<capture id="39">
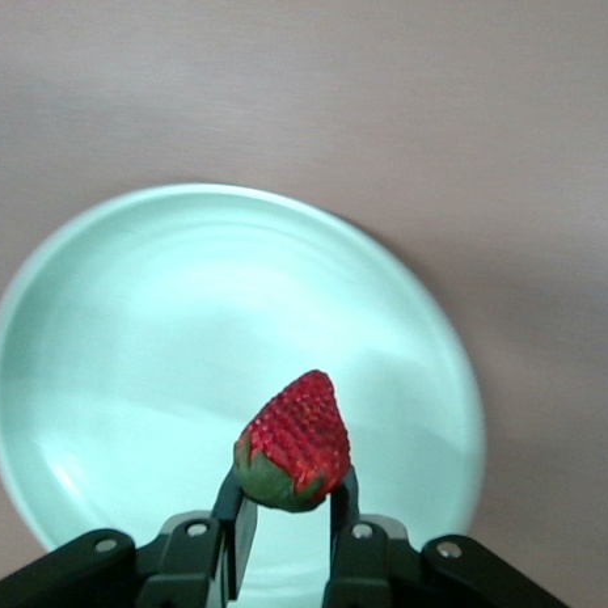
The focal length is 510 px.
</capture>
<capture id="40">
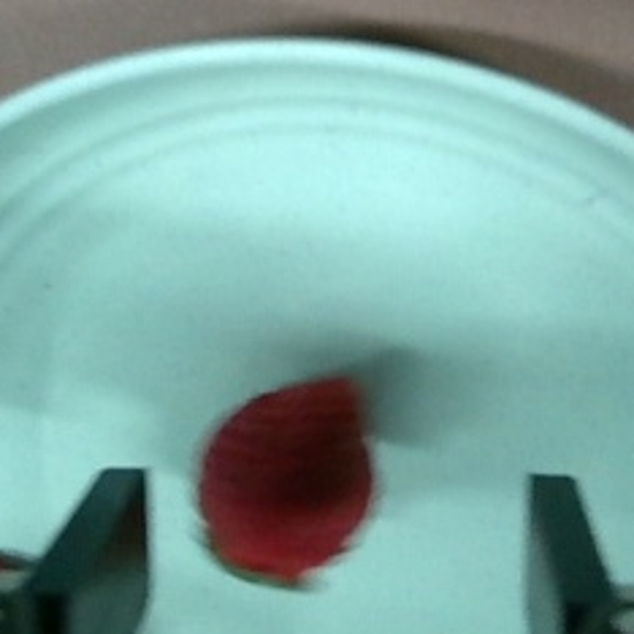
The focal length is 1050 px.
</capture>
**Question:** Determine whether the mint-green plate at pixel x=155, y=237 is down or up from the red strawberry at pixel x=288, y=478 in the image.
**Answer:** Up

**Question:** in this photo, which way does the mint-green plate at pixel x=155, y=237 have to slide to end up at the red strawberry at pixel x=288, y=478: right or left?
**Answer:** Right

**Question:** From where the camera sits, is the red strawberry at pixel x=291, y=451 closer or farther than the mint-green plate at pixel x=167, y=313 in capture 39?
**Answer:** Closer

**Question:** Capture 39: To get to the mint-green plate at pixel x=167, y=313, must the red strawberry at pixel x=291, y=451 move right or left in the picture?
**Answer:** Left

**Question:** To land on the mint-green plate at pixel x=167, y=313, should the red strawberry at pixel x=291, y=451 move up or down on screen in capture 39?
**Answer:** Up

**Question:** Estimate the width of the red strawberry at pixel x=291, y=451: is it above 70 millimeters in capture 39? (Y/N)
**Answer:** N

